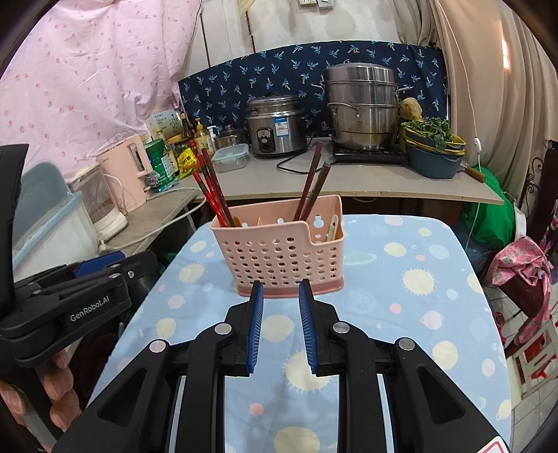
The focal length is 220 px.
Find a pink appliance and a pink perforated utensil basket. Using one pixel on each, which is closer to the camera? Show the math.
Pink appliance: pixel (125, 164), depth ≈ 55.9 cm
Pink perforated utensil basket: pixel (279, 252), depth ≈ 30.1 cm
Comparison: 30.1 < 55.9
Answer: pink perforated utensil basket
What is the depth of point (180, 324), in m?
0.33
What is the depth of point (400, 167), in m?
0.67
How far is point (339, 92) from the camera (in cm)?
60.3
